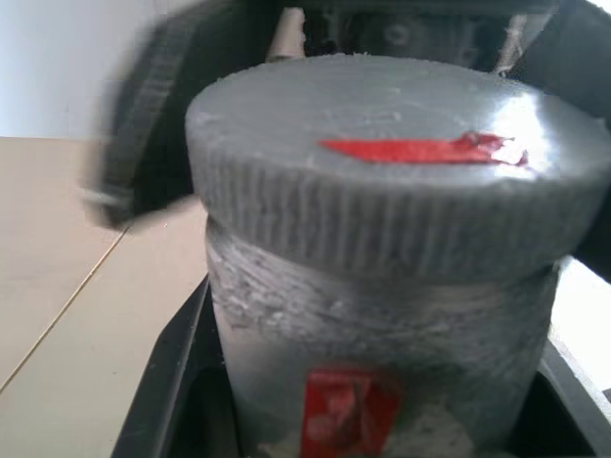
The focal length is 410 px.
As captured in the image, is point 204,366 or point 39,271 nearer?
point 204,366

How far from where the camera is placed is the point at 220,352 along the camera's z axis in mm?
63

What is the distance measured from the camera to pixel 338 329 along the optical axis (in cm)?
5.7

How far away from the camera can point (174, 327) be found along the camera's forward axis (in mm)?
68

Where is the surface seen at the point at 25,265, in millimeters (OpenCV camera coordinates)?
(-269, 35, 376)

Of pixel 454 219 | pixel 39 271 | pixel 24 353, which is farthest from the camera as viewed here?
pixel 39 271

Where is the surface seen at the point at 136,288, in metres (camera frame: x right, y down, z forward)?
(-0.148, 0.053, 0.349)

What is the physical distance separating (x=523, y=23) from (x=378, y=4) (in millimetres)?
26

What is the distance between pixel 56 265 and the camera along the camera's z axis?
14.82 inches

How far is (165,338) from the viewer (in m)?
0.065

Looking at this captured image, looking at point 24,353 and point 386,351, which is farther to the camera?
point 24,353

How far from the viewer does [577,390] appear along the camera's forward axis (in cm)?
6.1

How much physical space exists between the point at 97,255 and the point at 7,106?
627 millimetres

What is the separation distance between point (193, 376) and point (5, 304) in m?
0.359

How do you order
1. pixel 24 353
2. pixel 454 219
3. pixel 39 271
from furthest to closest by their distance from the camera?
pixel 39 271
pixel 24 353
pixel 454 219

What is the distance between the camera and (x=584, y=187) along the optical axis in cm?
5.0

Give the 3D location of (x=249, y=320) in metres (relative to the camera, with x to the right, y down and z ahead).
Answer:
(-0.008, 0.013, 0.057)

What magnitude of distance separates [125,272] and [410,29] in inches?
14.02

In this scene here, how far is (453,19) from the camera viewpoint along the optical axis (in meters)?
0.075

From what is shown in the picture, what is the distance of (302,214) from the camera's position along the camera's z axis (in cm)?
5.1

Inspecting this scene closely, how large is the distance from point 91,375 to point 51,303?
9.9 centimetres
